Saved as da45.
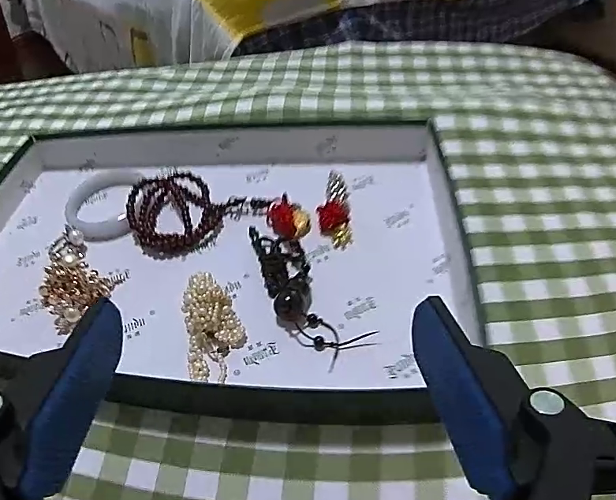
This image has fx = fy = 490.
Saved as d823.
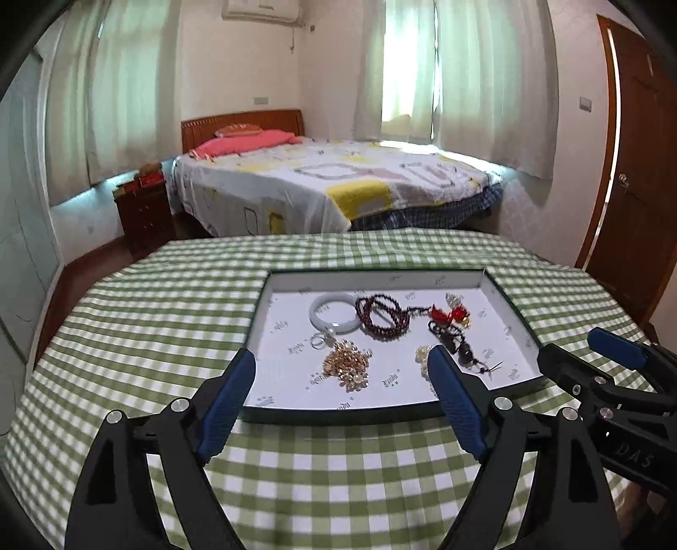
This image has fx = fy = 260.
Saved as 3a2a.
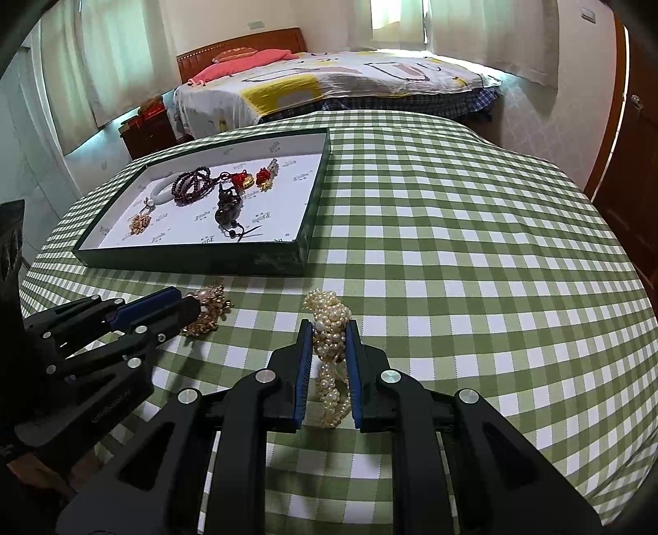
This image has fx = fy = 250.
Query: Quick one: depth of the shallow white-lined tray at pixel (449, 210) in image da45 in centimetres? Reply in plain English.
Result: The shallow white-lined tray at pixel (449, 210) in image da45 sits about 28.5 centimetres away.
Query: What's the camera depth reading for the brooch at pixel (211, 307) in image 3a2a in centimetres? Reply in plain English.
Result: Approximately 16.4 centimetres.
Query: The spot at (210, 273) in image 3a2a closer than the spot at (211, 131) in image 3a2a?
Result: Yep
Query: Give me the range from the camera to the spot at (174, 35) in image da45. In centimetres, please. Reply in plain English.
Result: Maybe 60.7 centimetres.
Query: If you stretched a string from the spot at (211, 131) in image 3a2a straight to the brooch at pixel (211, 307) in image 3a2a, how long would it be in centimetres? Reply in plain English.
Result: Estimated: 98.0 centimetres.
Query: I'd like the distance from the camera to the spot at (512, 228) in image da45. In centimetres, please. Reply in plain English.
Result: The camera is 30.4 centimetres from the spot at (512, 228) in image da45.
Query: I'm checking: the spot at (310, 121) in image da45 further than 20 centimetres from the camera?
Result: Yep
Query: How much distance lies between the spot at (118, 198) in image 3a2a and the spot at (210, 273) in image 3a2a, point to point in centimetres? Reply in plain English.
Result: About 27.5 centimetres.
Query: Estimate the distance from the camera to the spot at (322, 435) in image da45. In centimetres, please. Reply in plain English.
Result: 21.8 centimetres.
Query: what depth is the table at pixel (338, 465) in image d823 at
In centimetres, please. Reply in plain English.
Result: Maybe 17.6 centimetres.
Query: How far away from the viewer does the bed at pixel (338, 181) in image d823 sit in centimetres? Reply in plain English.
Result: Roughly 67.1 centimetres from the viewpoint.
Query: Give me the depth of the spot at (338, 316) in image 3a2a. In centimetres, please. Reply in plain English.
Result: 12.0 centimetres.
